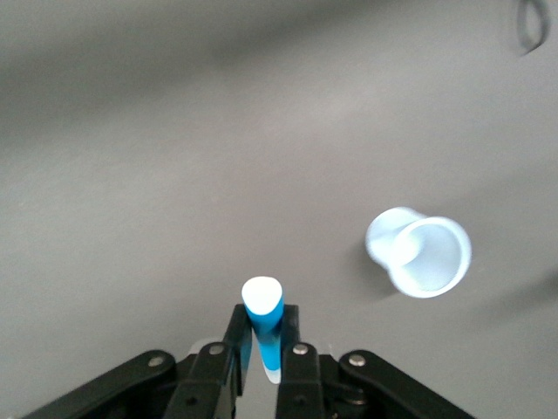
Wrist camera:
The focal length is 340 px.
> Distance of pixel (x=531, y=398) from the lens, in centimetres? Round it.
52cm.
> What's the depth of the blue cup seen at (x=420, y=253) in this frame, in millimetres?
458mm.
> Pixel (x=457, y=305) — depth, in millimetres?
490mm.
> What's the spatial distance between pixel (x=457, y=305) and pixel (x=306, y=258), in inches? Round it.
9in.
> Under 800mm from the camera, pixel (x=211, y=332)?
Yep.
